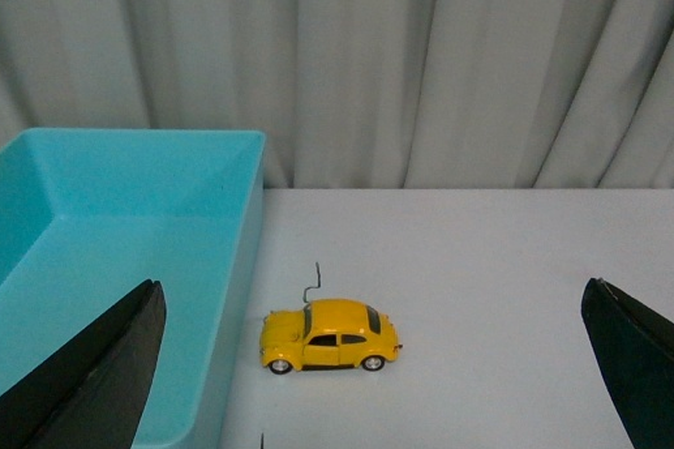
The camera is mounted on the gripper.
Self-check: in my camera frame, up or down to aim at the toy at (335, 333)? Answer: Down.
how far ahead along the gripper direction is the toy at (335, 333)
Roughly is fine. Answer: Around 19 centimeters.
